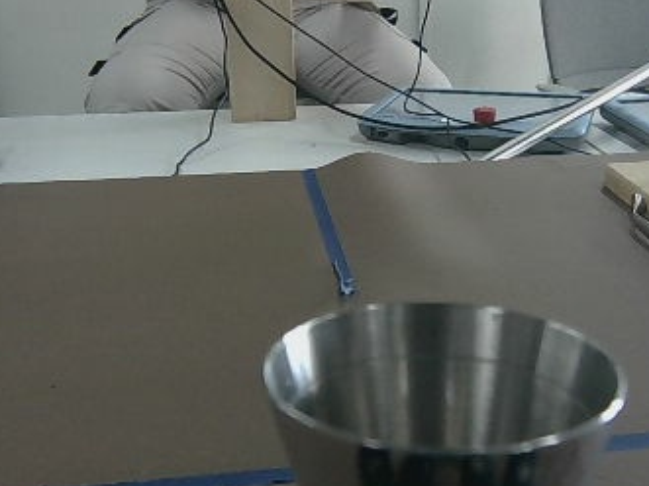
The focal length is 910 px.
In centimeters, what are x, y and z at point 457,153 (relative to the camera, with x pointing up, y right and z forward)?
(11.1, 16.5, 112.0)

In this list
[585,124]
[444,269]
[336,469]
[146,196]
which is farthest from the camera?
[585,124]

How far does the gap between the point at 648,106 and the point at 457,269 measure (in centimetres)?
81.1

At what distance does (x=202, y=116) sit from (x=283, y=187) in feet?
2.319

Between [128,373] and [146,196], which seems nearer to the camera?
[128,373]

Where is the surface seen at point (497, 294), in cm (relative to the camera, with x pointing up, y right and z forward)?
(-2.8, 9.4, 49.5)

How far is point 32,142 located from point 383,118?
1.533 ft

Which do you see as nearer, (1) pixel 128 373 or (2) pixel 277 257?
(1) pixel 128 373

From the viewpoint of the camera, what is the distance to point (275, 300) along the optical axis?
49.7 centimetres

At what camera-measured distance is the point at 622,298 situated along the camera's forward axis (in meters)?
0.488

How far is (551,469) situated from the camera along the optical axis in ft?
0.670

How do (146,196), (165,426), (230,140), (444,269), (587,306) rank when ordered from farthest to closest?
1. (230,140)
2. (146,196)
3. (444,269)
4. (587,306)
5. (165,426)

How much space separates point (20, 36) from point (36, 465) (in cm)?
229.7

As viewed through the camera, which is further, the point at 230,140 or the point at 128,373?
the point at 230,140

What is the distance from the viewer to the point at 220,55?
160.0 centimetres

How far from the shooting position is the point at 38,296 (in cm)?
51.0

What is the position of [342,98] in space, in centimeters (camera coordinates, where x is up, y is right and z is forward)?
(24.9, 3.1, 156.3)

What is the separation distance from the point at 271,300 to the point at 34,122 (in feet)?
3.098

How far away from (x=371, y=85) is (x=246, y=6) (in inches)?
13.30

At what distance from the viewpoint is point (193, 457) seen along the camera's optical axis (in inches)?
14.28

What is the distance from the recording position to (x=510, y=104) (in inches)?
48.78

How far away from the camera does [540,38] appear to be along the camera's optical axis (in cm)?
268.6

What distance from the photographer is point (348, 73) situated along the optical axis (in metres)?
1.552
